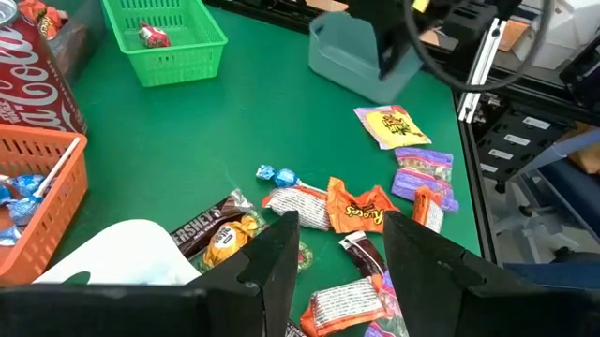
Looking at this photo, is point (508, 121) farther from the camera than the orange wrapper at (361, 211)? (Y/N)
Y

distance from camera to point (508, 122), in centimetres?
54.4 centimetres

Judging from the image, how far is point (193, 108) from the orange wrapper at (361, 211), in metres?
0.224 metres

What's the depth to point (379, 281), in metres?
0.249 metres

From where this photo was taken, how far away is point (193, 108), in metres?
0.353 metres

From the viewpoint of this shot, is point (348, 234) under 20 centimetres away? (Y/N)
N

